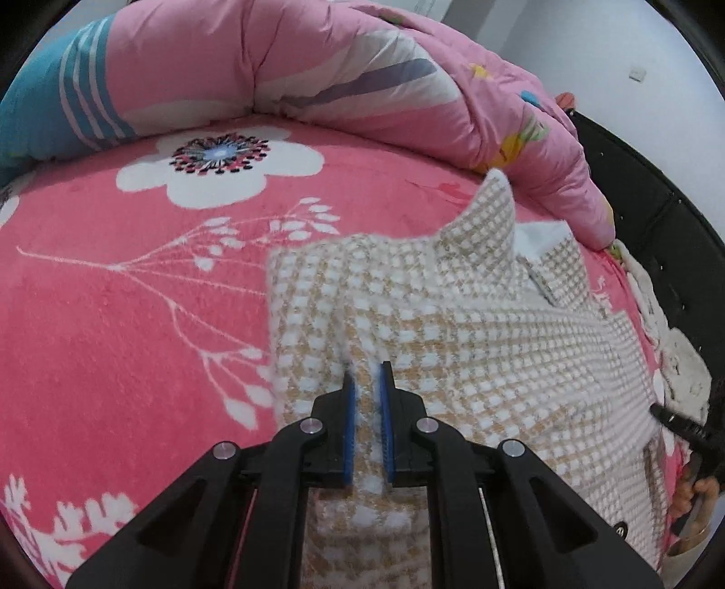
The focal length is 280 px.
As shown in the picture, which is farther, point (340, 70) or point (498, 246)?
point (340, 70)

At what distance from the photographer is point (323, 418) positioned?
0.074m

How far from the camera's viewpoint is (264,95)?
0.238m

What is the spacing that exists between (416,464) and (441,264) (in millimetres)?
104

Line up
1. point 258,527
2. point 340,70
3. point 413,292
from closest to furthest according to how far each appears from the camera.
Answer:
point 258,527, point 413,292, point 340,70

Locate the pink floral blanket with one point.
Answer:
[136, 317]

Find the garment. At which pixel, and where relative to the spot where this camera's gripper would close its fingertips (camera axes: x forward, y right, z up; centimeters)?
(475, 344), offset (-0.4, 5.6, 1.5)

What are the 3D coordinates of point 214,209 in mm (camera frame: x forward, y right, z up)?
(142, -87, 56)

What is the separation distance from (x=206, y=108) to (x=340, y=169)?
0.190m

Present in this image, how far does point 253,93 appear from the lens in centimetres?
23.3

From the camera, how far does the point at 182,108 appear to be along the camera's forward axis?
0.202 m

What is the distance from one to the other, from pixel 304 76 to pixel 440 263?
0.830 ft

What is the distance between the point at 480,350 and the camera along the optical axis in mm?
127

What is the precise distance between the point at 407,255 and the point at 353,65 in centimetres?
23.4

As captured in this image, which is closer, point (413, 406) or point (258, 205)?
point (413, 406)

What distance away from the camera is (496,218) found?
15.2 cm

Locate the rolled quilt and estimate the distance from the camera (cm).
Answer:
(362, 81), 22.6 cm

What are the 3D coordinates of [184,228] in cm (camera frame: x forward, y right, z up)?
(12.7, -9.8, 4.2)

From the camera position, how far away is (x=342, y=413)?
76mm

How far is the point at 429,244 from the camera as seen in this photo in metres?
0.148
